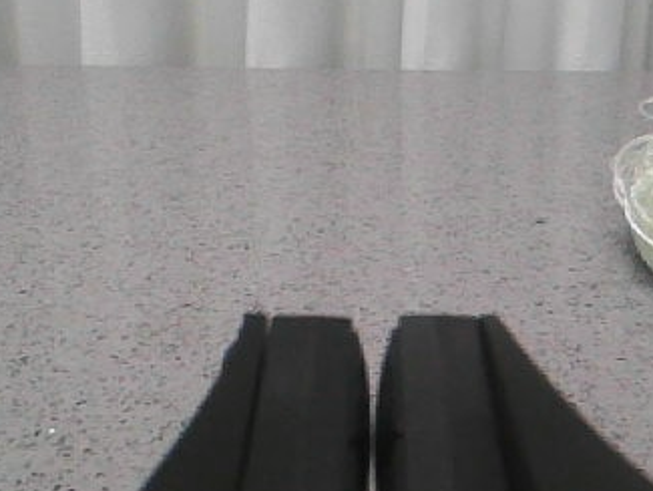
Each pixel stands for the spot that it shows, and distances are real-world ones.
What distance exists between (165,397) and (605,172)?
312 millimetres

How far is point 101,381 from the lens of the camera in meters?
0.34

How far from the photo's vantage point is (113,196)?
510 mm

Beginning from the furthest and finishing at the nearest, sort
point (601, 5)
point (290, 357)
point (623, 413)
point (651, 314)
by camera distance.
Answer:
point (601, 5) > point (651, 314) > point (623, 413) > point (290, 357)

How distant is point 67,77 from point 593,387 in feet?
1.79

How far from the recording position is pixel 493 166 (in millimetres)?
553

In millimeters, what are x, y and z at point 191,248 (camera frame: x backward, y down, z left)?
(-445, 1, 60)

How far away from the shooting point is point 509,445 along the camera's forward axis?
9.1cm

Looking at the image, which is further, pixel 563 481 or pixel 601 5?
pixel 601 5

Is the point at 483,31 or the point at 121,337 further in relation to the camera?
the point at 483,31

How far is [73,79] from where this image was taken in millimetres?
753

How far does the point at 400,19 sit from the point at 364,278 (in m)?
0.42

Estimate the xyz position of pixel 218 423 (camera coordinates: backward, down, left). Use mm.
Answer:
(-94, 16, 10)

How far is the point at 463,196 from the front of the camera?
0.51 metres

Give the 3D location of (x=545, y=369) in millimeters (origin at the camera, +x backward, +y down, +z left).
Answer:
(-345, 43, -76)

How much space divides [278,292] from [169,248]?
0.223ft

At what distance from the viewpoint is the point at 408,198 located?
504 mm

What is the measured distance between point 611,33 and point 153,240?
48.3 cm

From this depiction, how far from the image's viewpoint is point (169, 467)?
8.7 cm

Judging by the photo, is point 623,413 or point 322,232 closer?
point 623,413

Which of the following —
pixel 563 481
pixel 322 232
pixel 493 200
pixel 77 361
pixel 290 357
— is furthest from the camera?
pixel 493 200

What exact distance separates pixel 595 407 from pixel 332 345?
233mm

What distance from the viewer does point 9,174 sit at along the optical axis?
54.4 cm
